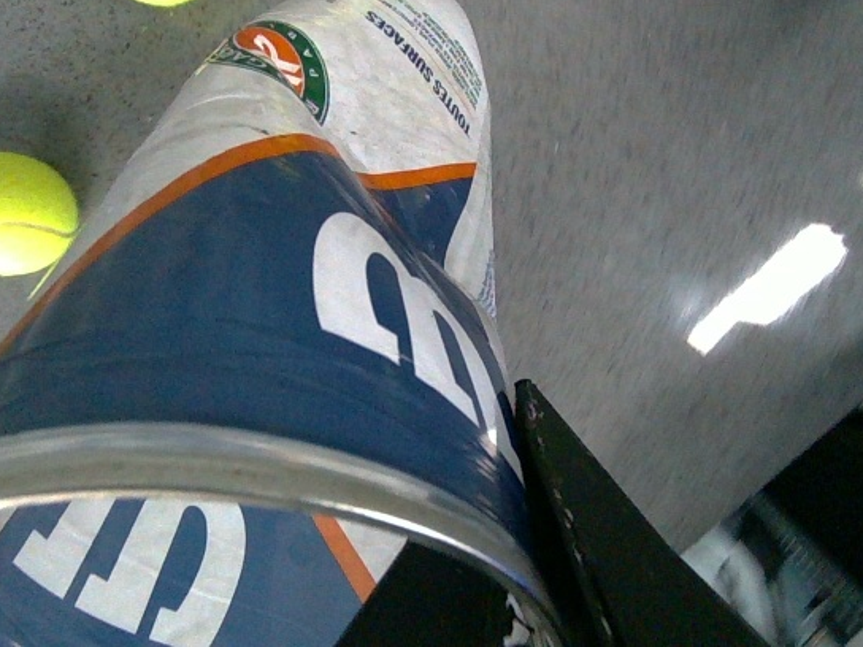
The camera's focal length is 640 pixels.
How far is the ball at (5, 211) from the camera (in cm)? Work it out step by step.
Real size ~ 6.3 cm
Edge pixels: (5, 153), (5, 275)
Size in pixels = 275 - 153 = 122 px
Distance = focal length * real size / size in pixels = 640 * 6.3 / 122 = 33.0 cm
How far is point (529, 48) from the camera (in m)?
0.361
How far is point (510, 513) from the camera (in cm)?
7.1
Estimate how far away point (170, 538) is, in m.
0.119
